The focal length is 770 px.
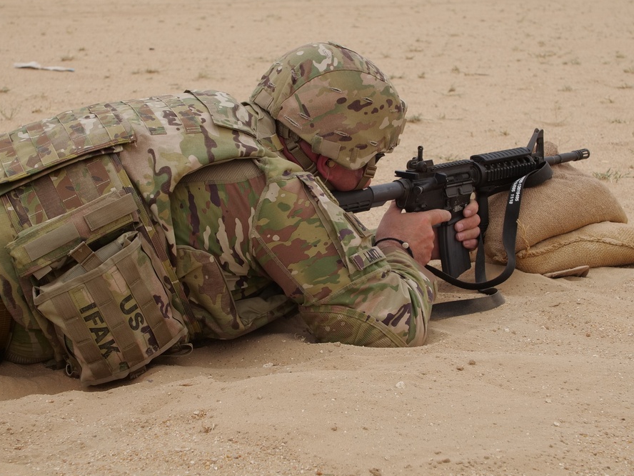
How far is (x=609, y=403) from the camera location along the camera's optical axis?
8.62 feet

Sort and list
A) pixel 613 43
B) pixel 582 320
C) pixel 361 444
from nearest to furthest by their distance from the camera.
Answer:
pixel 361 444, pixel 582 320, pixel 613 43

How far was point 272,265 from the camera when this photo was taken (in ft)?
10.2

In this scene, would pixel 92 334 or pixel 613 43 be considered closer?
pixel 92 334

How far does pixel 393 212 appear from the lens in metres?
4.02

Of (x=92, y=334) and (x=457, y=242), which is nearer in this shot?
(x=92, y=334)

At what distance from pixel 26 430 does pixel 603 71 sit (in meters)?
10.2

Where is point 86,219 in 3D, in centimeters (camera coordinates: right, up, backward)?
(-85, 7, -282)

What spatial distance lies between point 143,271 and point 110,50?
31.4 ft

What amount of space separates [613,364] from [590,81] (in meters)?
8.10

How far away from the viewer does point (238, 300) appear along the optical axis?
3.33 metres

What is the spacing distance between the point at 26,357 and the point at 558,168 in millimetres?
3283

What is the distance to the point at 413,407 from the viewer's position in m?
2.56

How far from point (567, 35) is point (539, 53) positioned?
2.36 meters

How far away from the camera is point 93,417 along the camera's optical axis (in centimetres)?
265

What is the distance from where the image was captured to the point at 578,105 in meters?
8.87

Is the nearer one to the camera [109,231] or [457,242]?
[109,231]

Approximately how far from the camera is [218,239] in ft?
9.99

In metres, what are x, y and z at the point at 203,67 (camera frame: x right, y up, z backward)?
(-1.55, 2.34, -10.53)

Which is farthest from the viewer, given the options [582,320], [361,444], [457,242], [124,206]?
[457,242]

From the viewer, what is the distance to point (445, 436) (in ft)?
7.80

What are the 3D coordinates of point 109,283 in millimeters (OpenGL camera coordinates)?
(-765, -167, -2843)

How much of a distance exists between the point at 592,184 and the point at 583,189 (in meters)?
0.10
